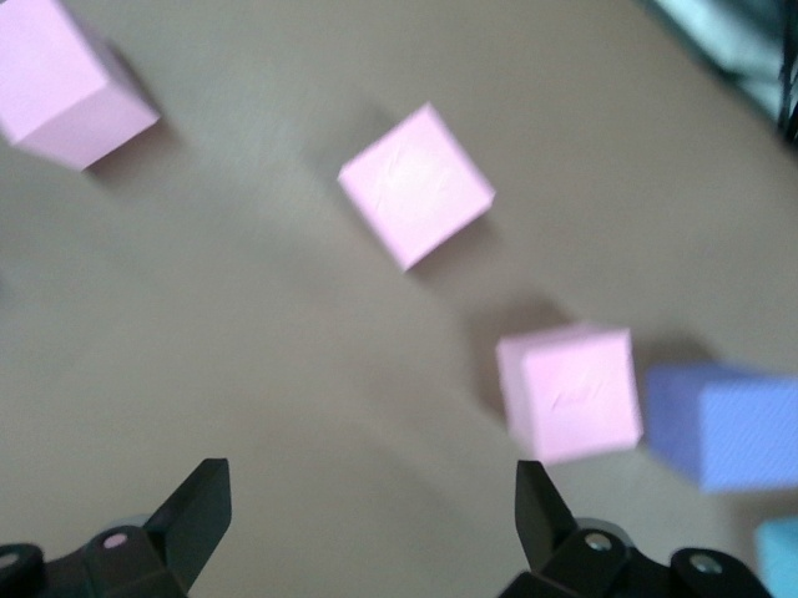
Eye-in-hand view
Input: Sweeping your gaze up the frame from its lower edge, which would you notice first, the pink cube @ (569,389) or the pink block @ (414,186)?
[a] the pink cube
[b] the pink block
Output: a
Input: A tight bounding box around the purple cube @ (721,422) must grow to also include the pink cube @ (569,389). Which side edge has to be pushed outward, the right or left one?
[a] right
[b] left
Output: b
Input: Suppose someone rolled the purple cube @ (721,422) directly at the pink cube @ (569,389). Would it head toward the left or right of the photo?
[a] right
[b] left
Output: b
